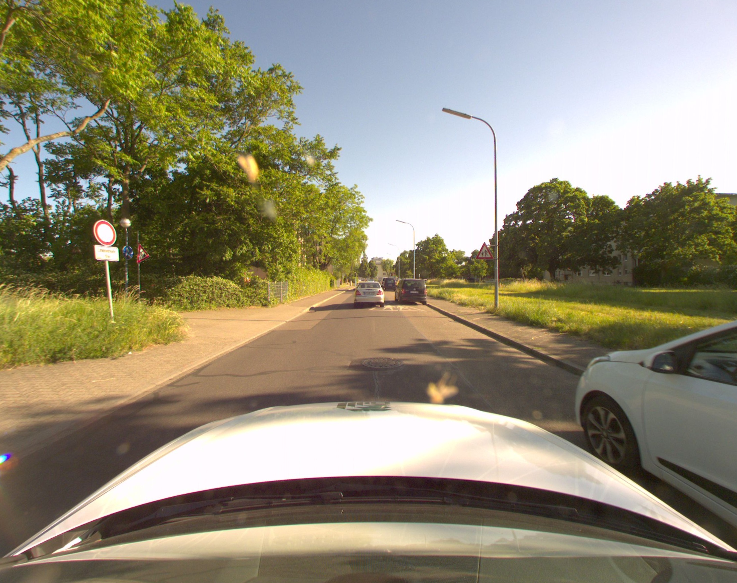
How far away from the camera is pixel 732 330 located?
198 cm

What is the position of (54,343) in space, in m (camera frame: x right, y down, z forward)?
(-6.11, 1.00, 6.18)

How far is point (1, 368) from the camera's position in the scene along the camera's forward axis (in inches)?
219

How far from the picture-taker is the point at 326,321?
1260 centimetres

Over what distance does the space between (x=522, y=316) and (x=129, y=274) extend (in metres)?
16.3

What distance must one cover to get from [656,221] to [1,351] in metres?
54.7

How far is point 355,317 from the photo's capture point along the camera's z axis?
44.6 ft

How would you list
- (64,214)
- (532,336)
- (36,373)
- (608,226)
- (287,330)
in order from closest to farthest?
(36,373), (532,336), (287,330), (64,214), (608,226)

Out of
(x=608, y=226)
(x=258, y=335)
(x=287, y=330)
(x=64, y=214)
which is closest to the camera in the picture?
(x=258, y=335)

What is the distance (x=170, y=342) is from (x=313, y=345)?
11.8 ft

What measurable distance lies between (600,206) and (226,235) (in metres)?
55.7

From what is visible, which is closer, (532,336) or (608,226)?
(532,336)

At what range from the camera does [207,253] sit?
16.0 m

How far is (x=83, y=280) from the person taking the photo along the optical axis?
13.6 m

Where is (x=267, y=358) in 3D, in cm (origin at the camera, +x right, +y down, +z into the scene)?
(-208, 135, 664)

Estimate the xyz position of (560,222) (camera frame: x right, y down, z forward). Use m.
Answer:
(25.90, -9.23, 44.63)

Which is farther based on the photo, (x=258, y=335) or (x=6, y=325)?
(x=258, y=335)

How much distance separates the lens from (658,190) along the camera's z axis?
4370 centimetres

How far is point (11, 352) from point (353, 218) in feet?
115

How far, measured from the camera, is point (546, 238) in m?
44.4

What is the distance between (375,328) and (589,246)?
4472 cm

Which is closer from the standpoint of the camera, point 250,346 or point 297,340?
point 250,346

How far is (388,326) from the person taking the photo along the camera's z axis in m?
10.9
